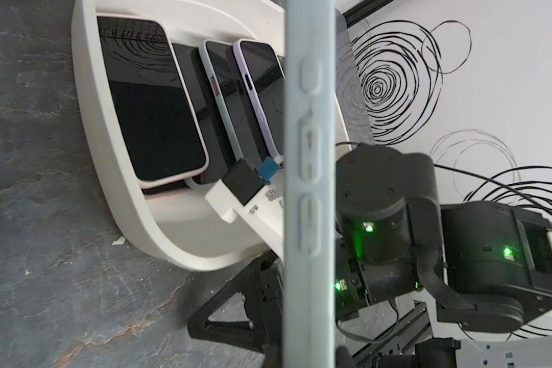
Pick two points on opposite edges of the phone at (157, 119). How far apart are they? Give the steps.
Actual size: about 15.2 cm
Opposite edges: (124, 15), (176, 180)
Size in the image = sqrt((176 - 124)^2 + (180 - 15)^2) = 173 px
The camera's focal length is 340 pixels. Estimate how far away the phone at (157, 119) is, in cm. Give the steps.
Depth = focal length * actual size / size in the image = 340 * 15.2 / 173 = 29.9 cm
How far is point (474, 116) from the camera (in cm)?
78.2
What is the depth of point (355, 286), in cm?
26.1
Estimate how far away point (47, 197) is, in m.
0.255
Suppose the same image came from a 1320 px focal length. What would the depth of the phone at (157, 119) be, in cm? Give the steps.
Depth = focal length * actual size / size in the image = 1320 * 15.2 / 173 = 116.0 cm
